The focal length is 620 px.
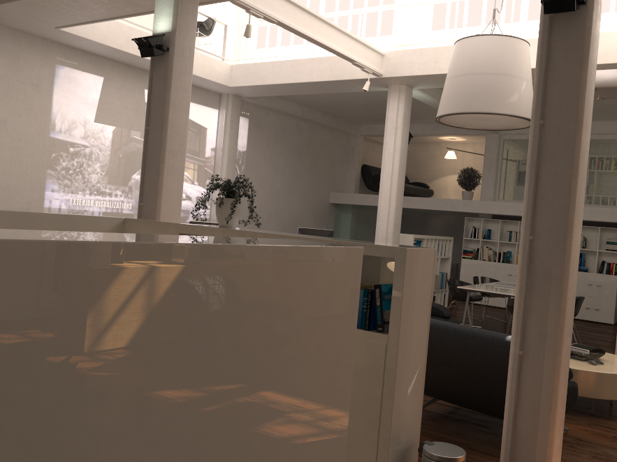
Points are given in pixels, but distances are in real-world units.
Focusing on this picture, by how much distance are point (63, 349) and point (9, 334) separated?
21 centimetres

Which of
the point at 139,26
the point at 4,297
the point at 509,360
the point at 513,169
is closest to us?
the point at 4,297

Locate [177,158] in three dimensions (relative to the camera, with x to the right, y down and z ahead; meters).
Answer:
(-1.64, -0.91, 7.77)

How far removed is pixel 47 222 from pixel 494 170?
1492 centimetres

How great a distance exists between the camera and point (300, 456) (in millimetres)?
3481

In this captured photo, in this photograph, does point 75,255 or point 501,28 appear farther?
point 501,28

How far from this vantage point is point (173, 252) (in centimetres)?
257

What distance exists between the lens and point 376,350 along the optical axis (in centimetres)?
451

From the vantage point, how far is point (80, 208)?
12.6 m

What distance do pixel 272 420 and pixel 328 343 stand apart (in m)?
0.60

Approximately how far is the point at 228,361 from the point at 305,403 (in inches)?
29.9

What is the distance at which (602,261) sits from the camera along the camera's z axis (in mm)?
15960

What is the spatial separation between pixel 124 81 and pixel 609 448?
11.2 metres

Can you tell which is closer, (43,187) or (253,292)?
(253,292)

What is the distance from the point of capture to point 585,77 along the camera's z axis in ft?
16.1

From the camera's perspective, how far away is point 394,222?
12.9 metres

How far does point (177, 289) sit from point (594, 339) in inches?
502

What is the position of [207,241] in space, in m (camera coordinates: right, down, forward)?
(-0.47, 0.05, 2.88)

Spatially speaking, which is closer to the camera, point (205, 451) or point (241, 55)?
point (205, 451)

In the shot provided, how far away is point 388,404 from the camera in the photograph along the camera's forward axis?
14.6 feet

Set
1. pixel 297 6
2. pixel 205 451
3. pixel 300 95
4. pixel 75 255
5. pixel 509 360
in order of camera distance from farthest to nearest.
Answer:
pixel 300 95
pixel 297 6
pixel 509 360
pixel 205 451
pixel 75 255

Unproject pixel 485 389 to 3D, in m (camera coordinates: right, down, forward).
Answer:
(1.71, 1.52, 5.96)

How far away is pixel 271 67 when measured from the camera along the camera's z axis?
13835 millimetres
